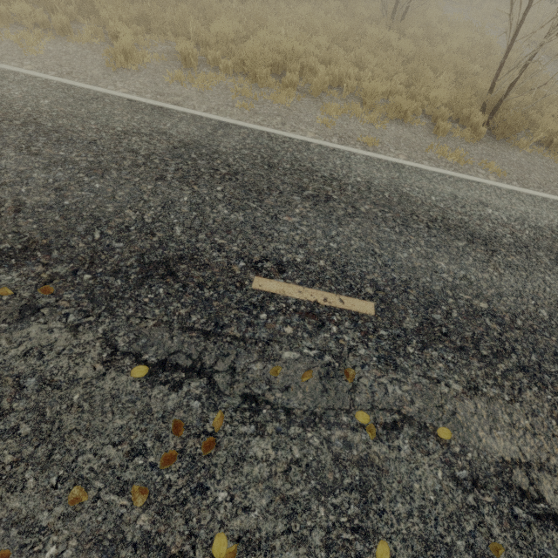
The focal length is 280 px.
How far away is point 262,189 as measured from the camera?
4.34 m

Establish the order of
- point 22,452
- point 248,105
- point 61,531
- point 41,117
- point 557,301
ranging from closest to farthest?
point 61,531 → point 22,452 → point 557,301 → point 41,117 → point 248,105

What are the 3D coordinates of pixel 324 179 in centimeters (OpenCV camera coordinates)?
(78, -170, 476)

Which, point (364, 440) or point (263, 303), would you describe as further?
point (263, 303)

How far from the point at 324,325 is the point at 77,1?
11.1m

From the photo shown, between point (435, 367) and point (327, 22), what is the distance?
38.7ft

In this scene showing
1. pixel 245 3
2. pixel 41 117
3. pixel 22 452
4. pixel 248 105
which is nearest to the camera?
pixel 22 452

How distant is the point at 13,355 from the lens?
2564 mm

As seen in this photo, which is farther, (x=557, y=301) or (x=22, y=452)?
(x=557, y=301)

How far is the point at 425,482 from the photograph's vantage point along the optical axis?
249 centimetres

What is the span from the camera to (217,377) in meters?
2.71

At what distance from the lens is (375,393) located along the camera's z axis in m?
2.84

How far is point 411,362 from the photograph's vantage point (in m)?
3.08

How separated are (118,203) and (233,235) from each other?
1.60 meters

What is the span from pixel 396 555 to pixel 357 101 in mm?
8398

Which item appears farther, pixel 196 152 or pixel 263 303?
pixel 196 152

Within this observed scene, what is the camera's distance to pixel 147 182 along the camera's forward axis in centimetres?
404

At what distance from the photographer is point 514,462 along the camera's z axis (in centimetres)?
268

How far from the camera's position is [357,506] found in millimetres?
2332

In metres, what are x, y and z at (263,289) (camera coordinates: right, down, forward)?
(-0.18, 0.12, 3.32)

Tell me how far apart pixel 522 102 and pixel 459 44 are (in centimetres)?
365

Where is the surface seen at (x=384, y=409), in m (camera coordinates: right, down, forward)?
(1.05, 1.29, 2.77)

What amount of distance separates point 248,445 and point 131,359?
1365 millimetres
